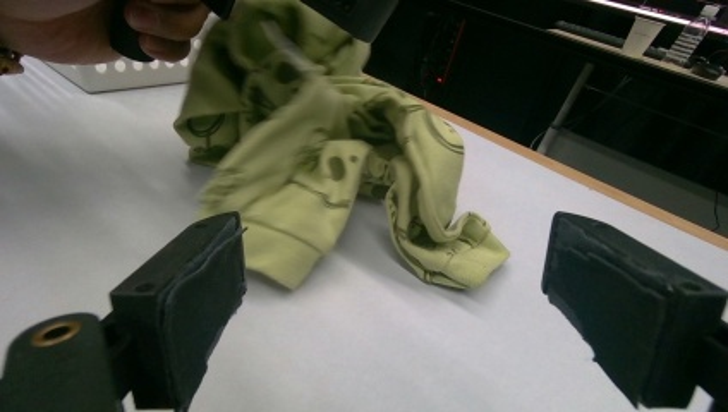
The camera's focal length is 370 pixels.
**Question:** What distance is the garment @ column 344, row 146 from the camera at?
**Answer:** 8.7 inches.

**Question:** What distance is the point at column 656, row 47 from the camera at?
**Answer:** 42.7 inches.

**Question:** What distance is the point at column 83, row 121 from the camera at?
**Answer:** 10.9 inches.

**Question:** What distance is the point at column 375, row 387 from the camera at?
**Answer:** 6.4 inches.

